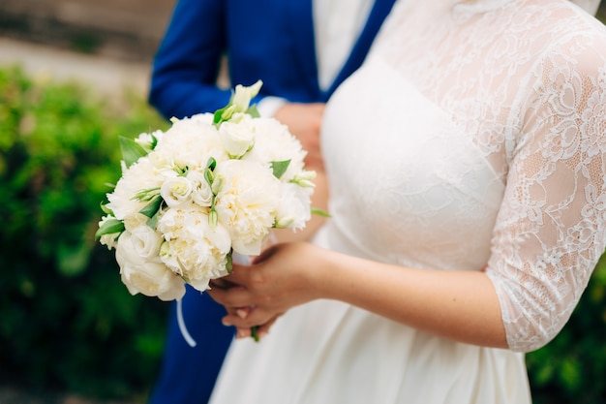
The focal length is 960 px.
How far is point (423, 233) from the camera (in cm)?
109.3
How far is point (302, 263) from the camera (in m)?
1.099
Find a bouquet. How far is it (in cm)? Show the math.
Position in the image: (202, 198)
Edges: (117, 260), (289, 134)
Apparent size = √((289 − 117)² + (260 − 134)²) = 213 px
True size ≈ 22.0 cm
Distance from the camera = focal length × true size ÷ apparent size = 960 × 22.0 ÷ 213 = 99.2 cm
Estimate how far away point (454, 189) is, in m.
1.061
